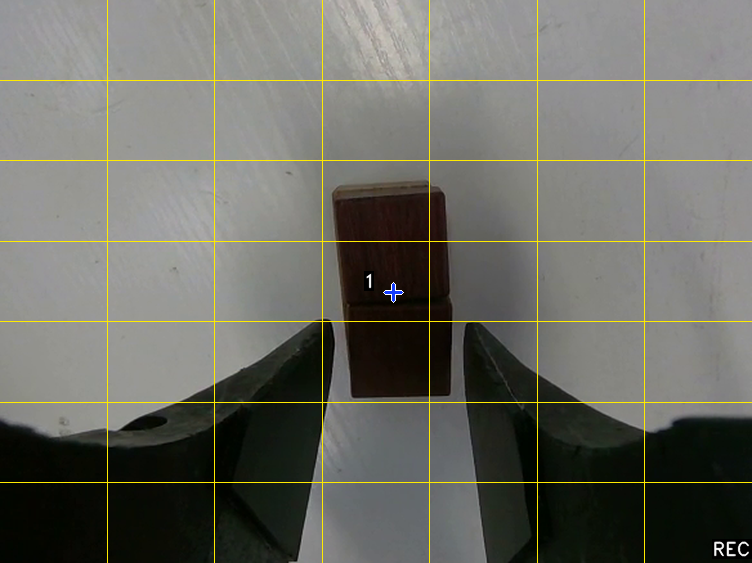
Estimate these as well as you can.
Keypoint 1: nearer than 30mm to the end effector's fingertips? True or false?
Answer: True
